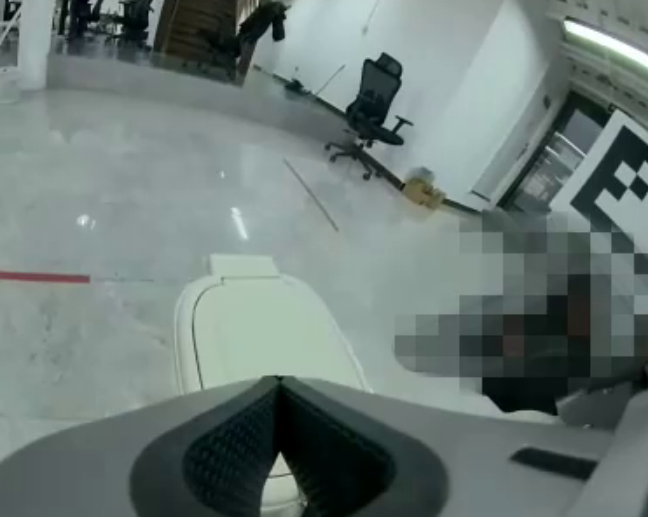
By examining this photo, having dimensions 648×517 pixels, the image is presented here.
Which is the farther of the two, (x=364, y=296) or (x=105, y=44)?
(x=105, y=44)

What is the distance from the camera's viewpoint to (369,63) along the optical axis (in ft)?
7.29

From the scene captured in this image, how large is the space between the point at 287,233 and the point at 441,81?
241.4 centimetres

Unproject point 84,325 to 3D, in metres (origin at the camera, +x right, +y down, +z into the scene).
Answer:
(-0.590, 0.177, 0.485)

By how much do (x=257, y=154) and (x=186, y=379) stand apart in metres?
1.85

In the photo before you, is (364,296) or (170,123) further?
(170,123)

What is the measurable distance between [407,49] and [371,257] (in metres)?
2.72

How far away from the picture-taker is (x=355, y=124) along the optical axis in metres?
2.38

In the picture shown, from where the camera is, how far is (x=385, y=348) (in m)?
0.95

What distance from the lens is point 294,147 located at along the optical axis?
231.1 cm

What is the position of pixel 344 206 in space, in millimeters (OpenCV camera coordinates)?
(143, -342, 1751)

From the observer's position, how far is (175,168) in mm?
1190

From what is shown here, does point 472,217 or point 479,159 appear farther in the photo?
point 472,217

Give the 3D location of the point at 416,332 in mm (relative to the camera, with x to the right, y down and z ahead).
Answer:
(400, 315, 1109)

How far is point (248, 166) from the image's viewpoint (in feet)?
5.17

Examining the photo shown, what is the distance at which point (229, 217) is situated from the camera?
3.586 feet

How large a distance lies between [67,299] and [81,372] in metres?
0.22

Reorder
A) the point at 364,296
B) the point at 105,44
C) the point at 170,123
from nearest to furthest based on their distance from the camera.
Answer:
the point at 364,296
the point at 170,123
the point at 105,44

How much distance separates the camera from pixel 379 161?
2.96 metres

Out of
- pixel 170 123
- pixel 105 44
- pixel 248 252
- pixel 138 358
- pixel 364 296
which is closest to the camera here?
pixel 138 358

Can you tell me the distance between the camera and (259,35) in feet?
7.90

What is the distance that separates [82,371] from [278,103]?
2.84 m

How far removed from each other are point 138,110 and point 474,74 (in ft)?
9.95
